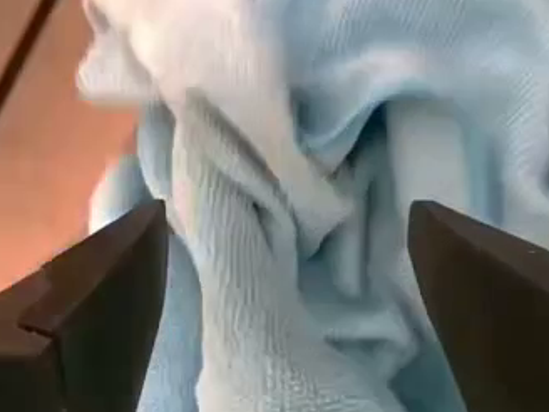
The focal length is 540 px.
The lateral correction needed for the blue towel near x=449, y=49 is to the right.
In this image, the depth of the blue towel is roughly 16.0 cm.
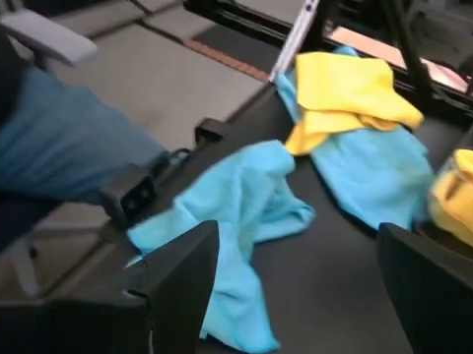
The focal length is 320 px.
The lateral correction needed for the yellow towel near x=347, y=97 is to the right.
In this image, the depth of the blue towel near x=240, y=196 is roughly 31.0 cm.
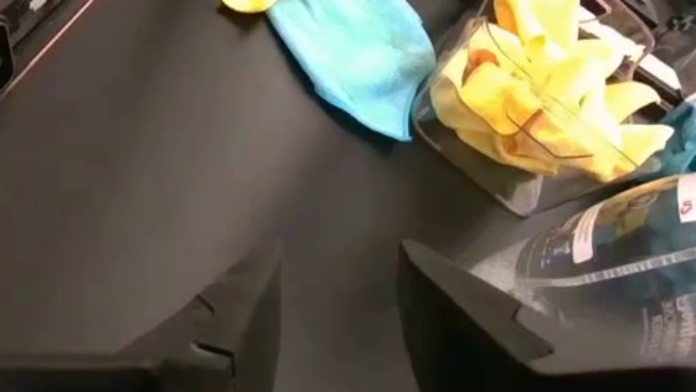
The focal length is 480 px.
The lateral correction needed for the blue towel near x=350, y=30 is to the right.
In this image, the depth of the blue towel near x=350, y=30 is roughly 42.0 cm.
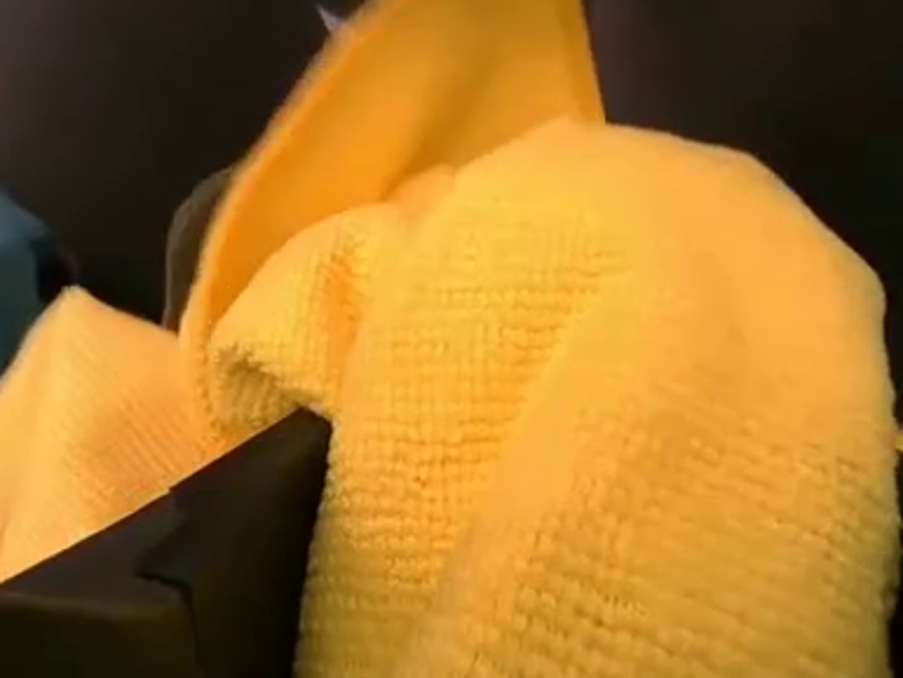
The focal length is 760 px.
In this image, the depth of the yellow cloth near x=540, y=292 is roughly 8.6 cm.
